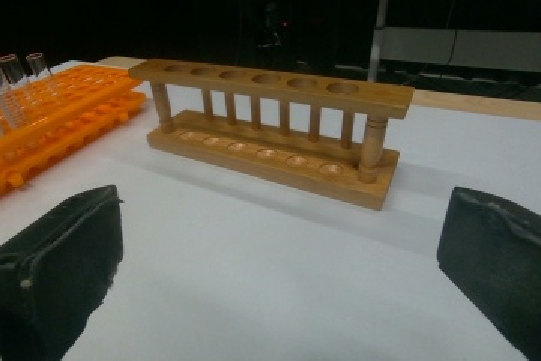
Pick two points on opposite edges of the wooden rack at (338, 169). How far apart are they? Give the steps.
Real span ~ 8.9 cm
Opposite edges: (259, 176), (272, 71)
Apparent span = sqrt((272 - 259)**2 + (176 - 71)**2) = 106 px
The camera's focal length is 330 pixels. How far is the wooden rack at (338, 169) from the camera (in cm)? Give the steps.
Distance = focal length * real span / apparent span = 330 * 8.9 / 106 = 27.7 cm
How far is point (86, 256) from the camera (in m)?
0.071
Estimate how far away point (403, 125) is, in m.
0.347
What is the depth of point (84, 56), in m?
1.396
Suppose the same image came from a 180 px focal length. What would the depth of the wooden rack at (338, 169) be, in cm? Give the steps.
Distance = focal length * real span / apparent span = 180 * 8.9 / 106 = 15.1 cm
